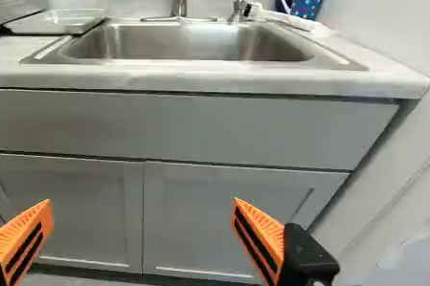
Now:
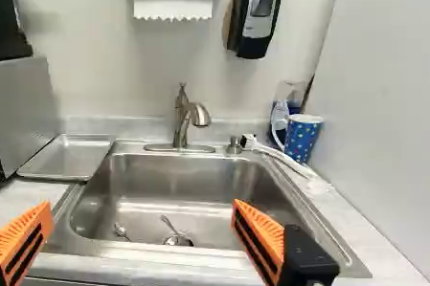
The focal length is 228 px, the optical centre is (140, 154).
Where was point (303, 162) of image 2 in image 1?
[309, 18]
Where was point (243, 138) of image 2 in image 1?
[248, 5]
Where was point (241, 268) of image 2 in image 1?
[238, 68]
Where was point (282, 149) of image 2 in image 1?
[289, 12]
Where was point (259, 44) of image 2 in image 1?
out of view
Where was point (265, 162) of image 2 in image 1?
[269, 25]
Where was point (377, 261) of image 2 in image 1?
[376, 66]
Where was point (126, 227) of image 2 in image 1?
hidden
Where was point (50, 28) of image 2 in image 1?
out of view
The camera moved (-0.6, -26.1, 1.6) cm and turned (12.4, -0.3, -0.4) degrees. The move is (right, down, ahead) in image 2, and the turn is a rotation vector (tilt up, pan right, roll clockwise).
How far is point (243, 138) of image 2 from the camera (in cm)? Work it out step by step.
Same point in image 1: (248, 5)
Lens distortion: small
Corrected for the turn = (248, 5) rotated by (-12.4, 0.3, 0.4) degrees = (239, 68)
Parallax in y = 68 - 138 = -70 px
Pixels from centre = 68 - 154 = -86 px
Depth = (focal length * move down - pixels from centre * move ahead) / parallax = (228 * (-26.1) - (-86) * 1.6) / (-70) = (-5950.8 - (-137.6)) / (-70) = -5813.2 / (-70) = 83.0 cm
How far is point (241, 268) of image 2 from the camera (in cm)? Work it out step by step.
Same point in image 1: (238, 68)
Lens distortion: small
Corrected for the turn = (238, 68) rotated by (-12.4, 0.3, 0.4) degrees = (234, 121)
Parallax in y = 121 - 268 = -147 px
Pixels from centre = 121 - 154 = -33 px
Depth = (focal length * move down - pixels from centre * move ahead) / parallax = (228 * (-26.1) - (-33) * 1.6) / (-147) = (-5950.8 - (-52.8)) / (-147) = -5898 / (-147) = 40.1 cm
